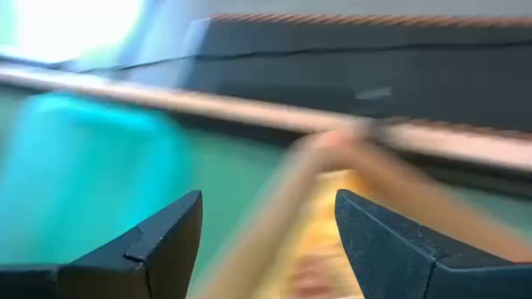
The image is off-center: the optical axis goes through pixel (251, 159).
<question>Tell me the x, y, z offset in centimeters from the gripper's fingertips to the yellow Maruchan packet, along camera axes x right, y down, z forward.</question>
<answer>(3.7, 8.2, 11.2)</answer>
